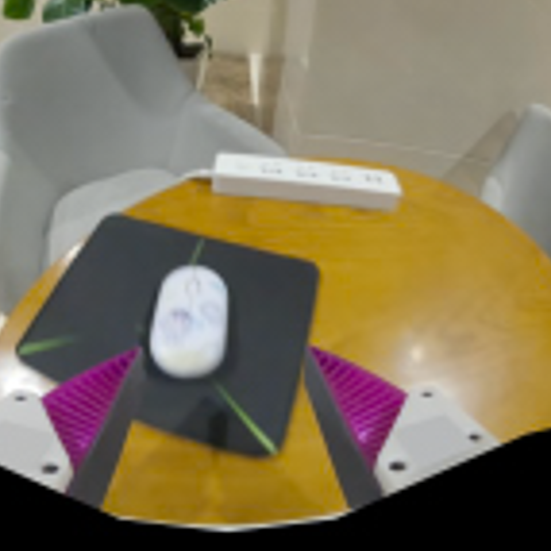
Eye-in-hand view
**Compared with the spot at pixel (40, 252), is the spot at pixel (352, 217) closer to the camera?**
yes

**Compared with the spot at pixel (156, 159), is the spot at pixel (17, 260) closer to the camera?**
yes

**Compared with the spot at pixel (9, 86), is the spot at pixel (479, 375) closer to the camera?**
yes

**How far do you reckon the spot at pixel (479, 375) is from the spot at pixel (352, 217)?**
about 24.3 centimeters

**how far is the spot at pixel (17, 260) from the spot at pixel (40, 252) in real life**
about 10.2 centimeters

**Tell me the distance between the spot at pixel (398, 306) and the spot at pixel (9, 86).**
about 92.2 centimeters

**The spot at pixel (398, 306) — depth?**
about 33.3 centimeters

